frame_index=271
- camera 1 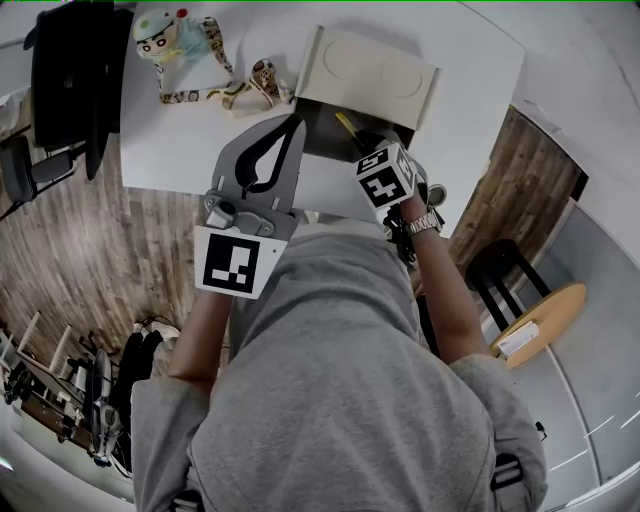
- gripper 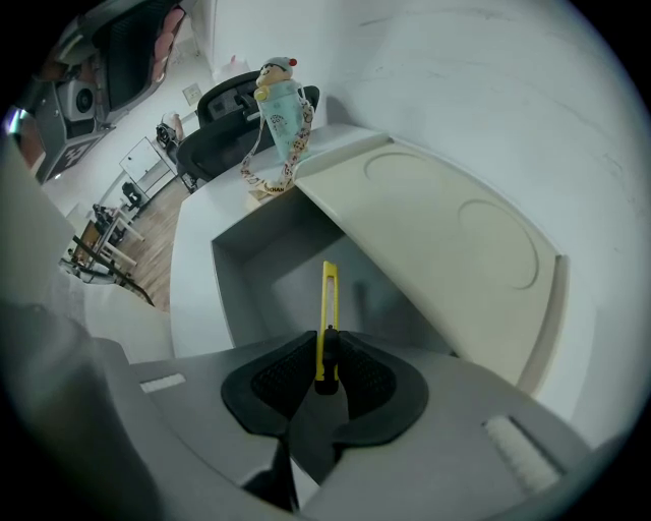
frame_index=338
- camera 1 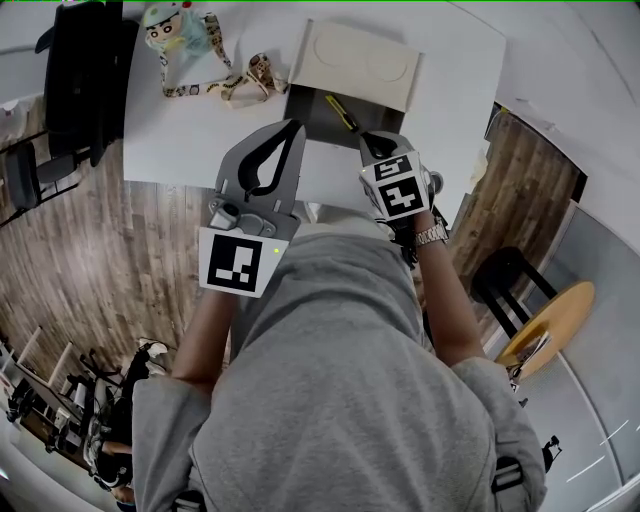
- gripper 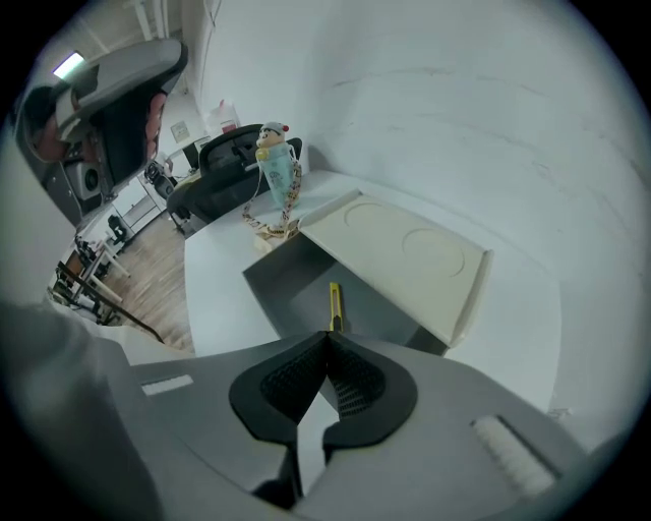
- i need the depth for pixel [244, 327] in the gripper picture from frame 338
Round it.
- Pixel [244, 327] in the gripper picture from frame 338 sits 21 cm from the camera.
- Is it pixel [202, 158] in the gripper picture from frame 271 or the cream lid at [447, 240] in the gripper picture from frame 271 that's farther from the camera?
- Of the pair pixel [202, 158] in the gripper picture from frame 271 and the cream lid at [447, 240] in the gripper picture from frame 271, the one farther out is pixel [202, 158] in the gripper picture from frame 271.
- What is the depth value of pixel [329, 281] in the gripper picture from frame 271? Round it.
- The camera sees pixel [329, 281] in the gripper picture from frame 271 at a depth of 13 cm.
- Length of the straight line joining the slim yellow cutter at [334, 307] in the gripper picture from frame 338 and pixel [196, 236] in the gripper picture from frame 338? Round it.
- Taking depth into account, the slim yellow cutter at [334, 307] in the gripper picture from frame 338 and pixel [196, 236] in the gripper picture from frame 338 are 51 cm apart.
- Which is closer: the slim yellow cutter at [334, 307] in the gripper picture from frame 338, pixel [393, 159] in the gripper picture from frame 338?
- When the slim yellow cutter at [334, 307] in the gripper picture from frame 338 and pixel [393, 159] in the gripper picture from frame 338 are compared by distance to the camera, the closer is the slim yellow cutter at [334, 307] in the gripper picture from frame 338.
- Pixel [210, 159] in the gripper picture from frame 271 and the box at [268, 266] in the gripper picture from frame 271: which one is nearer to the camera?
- Comparing pixel [210, 159] in the gripper picture from frame 271 and the box at [268, 266] in the gripper picture from frame 271, the smaller distance from the camera belongs to the box at [268, 266] in the gripper picture from frame 271.
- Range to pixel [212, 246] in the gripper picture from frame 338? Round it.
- From the lens, pixel [212, 246] in the gripper picture from frame 338 is about 36 cm away.
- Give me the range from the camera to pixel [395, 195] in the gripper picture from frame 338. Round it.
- From where the picture was taken, pixel [395, 195] in the gripper picture from frame 338 is about 40 cm away.
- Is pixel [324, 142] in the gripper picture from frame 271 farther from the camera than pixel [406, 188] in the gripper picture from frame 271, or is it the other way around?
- When pixel [324, 142] in the gripper picture from frame 271 and pixel [406, 188] in the gripper picture from frame 271 are compared by camera distance, the farther is pixel [324, 142] in the gripper picture from frame 271.
